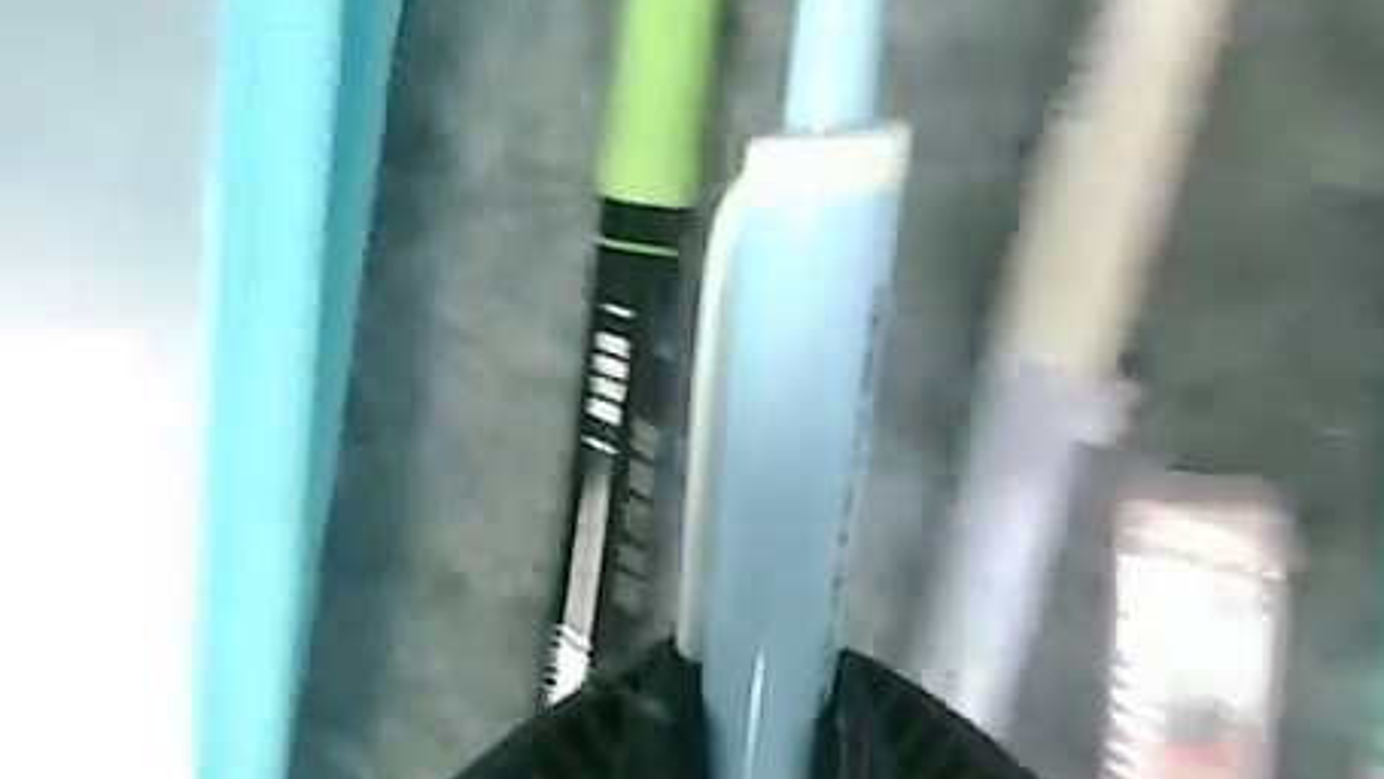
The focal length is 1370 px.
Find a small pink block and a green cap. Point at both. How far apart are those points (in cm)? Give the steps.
Small pink block: pixel (1196, 661), depth ≈ 15.4 cm
Green cap: pixel (649, 144), depth ≈ 14.4 cm
Gap in the image plane ≈ 8.2 cm
Depth gap = 15.4 − 14.4 = 1.0 cm
Distance = √(gap in the image plane² + depth gap²) = √(8.2² + 1.0²) = 8.3 cm
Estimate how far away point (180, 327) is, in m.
0.159
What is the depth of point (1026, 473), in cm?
15.4
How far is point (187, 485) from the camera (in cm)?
16.5
